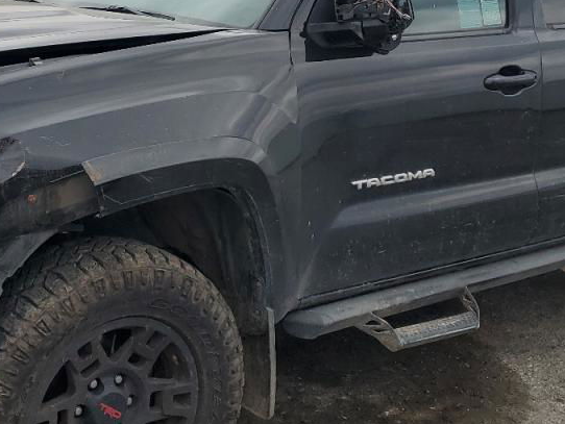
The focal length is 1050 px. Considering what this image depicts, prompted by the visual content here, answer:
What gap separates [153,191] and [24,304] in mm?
449

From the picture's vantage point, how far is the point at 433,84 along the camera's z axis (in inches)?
141

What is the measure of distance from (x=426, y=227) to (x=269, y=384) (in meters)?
0.78

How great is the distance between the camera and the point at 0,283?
2.64 m

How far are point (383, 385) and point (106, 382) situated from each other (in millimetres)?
1597

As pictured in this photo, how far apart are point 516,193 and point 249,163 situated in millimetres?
1308

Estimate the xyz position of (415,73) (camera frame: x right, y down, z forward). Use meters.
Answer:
(0.45, -0.47, 3.53)

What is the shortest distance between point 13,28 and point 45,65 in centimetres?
45

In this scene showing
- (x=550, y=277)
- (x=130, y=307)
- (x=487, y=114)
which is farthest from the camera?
(x=550, y=277)

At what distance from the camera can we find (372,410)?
399cm

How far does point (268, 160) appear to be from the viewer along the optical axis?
3.09 metres

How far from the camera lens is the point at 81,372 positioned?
283 cm

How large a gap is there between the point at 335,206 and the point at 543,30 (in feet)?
4.13

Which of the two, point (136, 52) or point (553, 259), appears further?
point (553, 259)

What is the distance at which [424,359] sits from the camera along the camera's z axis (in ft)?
14.7

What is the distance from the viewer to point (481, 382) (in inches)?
169

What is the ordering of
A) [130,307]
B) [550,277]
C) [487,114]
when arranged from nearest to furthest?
[130,307] < [487,114] < [550,277]

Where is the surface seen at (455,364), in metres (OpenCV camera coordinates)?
(0.71, 0.62, 4.46)

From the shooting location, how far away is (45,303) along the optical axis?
2695 mm

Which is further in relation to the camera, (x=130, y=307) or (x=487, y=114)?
(x=487, y=114)

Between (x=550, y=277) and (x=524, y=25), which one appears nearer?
(x=524, y=25)

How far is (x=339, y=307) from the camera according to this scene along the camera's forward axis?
3.49 meters

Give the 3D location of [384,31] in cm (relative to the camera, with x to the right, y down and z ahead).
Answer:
(32, -56, 325)
